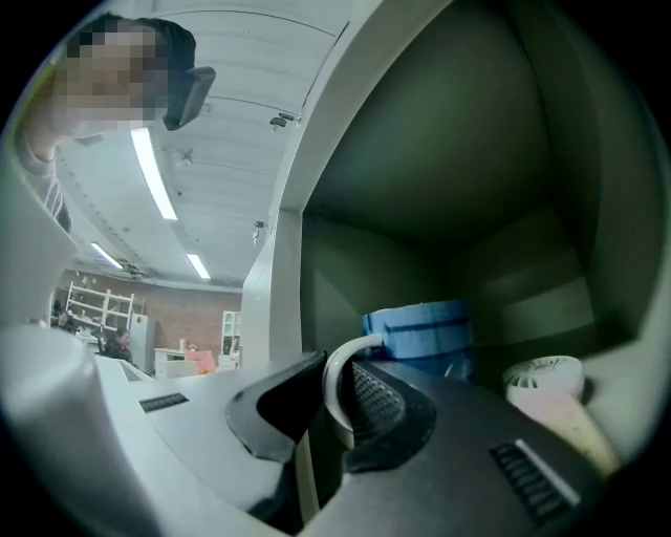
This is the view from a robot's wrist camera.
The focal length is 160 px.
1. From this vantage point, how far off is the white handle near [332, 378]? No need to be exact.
9 cm
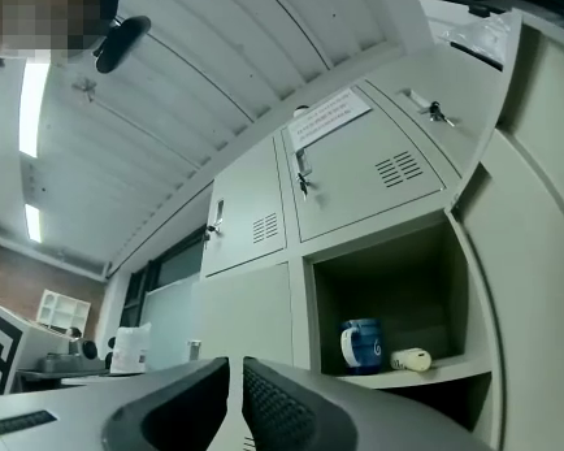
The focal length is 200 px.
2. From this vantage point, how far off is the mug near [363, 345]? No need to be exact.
29 cm
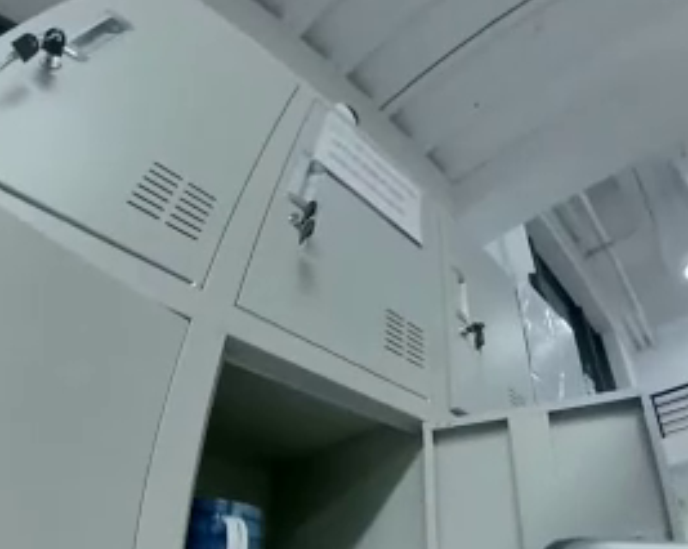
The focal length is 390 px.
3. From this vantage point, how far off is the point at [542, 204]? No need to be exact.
171 cm
